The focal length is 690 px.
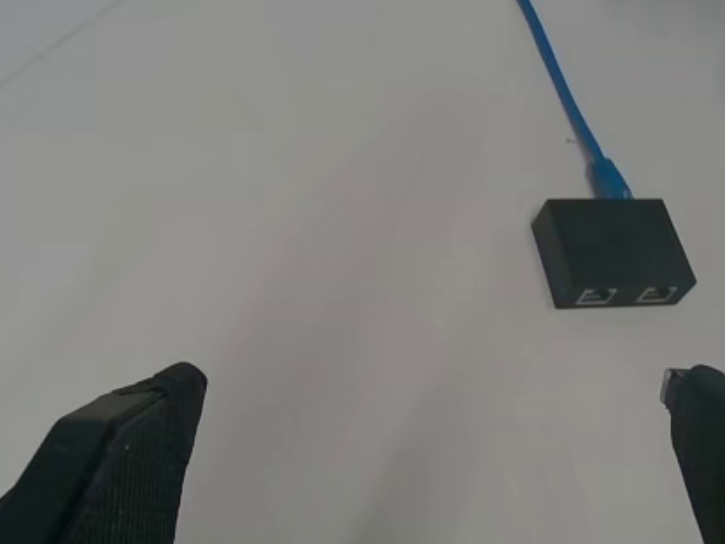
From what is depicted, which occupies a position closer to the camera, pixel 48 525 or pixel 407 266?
pixel 48 525

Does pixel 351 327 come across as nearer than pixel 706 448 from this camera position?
No

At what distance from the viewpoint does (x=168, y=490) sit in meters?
0.086

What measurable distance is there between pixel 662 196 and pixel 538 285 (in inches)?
3.27

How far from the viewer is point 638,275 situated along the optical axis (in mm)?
256

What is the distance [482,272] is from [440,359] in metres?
0.044

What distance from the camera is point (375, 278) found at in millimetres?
258

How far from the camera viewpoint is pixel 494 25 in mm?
354

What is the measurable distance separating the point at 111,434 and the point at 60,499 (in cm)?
1.0

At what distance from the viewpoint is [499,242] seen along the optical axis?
0.906 ft

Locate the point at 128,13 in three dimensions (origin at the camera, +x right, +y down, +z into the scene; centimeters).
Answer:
(-10.6, -11.7, 32.2)

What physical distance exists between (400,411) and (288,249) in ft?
0.249

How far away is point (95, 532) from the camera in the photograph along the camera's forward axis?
0.210 ft

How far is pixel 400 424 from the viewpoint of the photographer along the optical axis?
225 mm

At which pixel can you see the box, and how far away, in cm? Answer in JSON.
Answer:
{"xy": [613, 251], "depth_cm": 26.1}

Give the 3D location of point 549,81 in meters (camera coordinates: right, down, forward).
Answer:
(0.089, -0.091, 0.334)

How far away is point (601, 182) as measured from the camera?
0.968ft

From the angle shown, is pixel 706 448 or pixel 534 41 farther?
pixel 534 41
